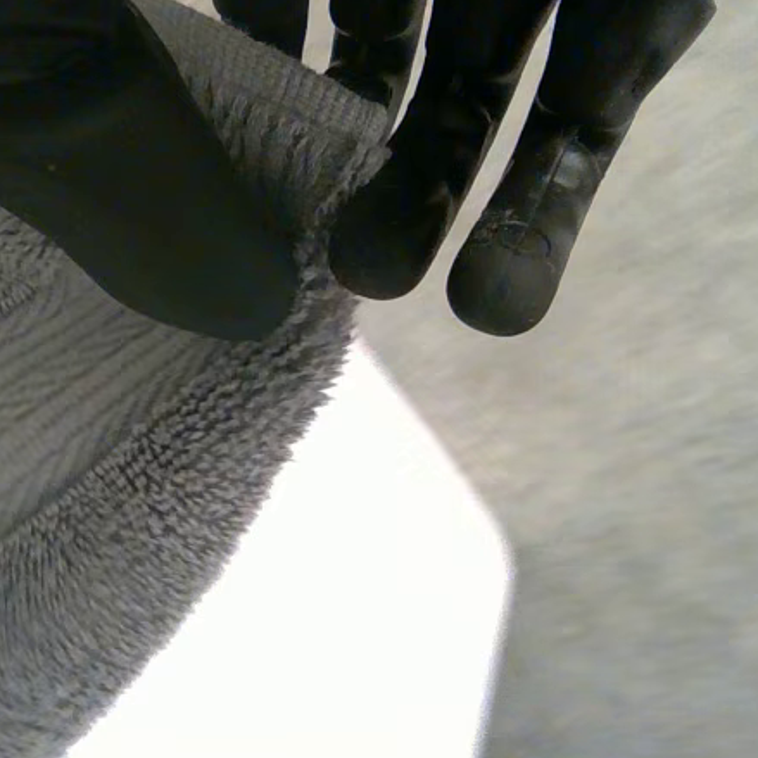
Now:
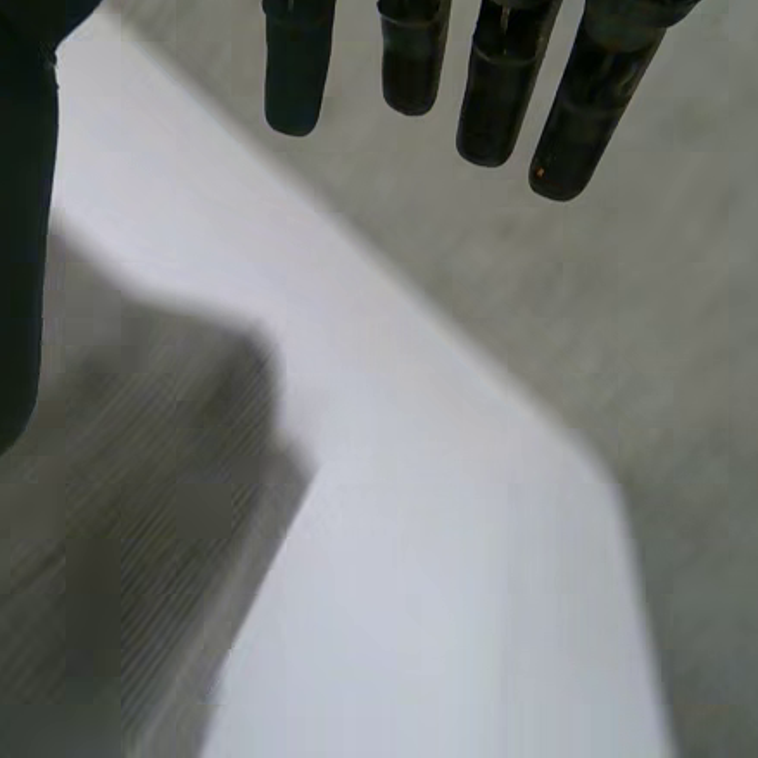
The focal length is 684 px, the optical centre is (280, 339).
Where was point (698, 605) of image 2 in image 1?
[576, 674]
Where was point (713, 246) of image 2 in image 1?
[641, 365]
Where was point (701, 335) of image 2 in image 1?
[617, 441]
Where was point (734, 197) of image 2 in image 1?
[665, 327]
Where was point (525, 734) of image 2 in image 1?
out of view
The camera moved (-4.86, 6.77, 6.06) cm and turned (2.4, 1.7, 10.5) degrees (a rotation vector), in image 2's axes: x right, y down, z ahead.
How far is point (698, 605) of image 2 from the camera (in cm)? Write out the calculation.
In image 1: (576, 674)
Lens distortion: small
Without the rotation = (576, 674) rotated by (-2.4, -1.7, -10.5) degrees = (617, 647)
Shift in x = 617 - 698 = -81 px
Pixels from centre = 617 - 280 = 337 px
Depth = (focal length * move right - pixels from centre * move ahead) / shift = (684 * (-4.86) - 337 * 6.06) / (-81) = (-3324.24 - 2042.22) / (-81) = -5366.46 / (-81) = 66.3 cm
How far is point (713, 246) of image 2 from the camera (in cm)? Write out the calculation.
In image 1: (641, 365)
Lens distortion: small
Without the rotation = (641, 365) rotated by (-2.4, -1.7, -10.5) degrees = (617, 329)
Shift in x = 617 - 713 = -96 px
Pixels from centre = 617 - 280 = 337 px
Depth = (focal length * move right - pixels from centre * move ahead) / shift = (684 * (-4.86) - 337 * 6.06) / (-96) = (-3324.24 - 2042.22) / (-96) = -5366.46 / (-96) = 55.9 cm
